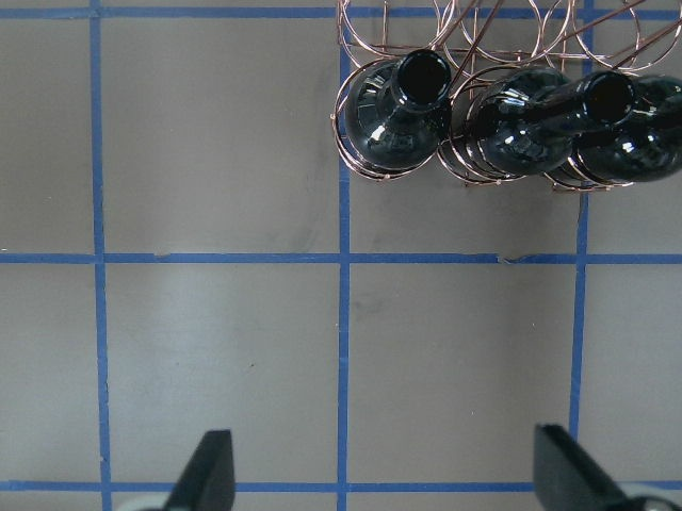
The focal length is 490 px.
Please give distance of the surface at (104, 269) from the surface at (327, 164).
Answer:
24.6 cm
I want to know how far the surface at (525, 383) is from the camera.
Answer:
50.2 cm
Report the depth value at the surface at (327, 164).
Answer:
48.4 cm
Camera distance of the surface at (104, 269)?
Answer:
49.1 cm
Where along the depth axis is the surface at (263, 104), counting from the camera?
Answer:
48.0 cm
